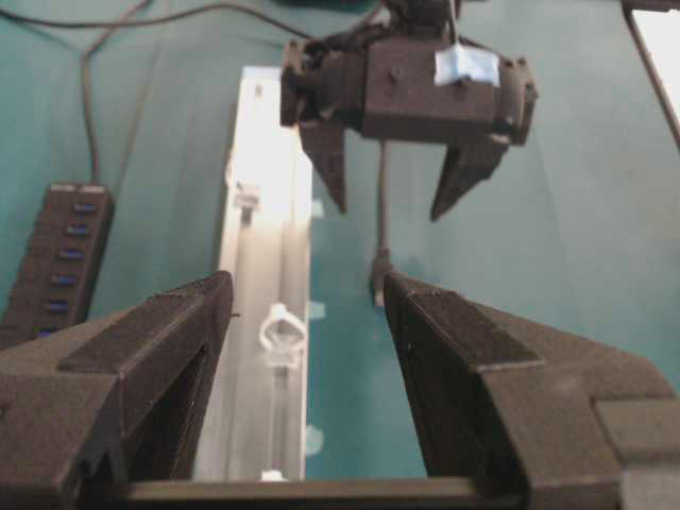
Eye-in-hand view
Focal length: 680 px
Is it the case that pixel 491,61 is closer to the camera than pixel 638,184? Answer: yes
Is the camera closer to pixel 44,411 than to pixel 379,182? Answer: yes
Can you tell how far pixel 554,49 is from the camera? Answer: The depth is 0.665m.
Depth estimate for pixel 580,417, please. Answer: Around 0.088m.
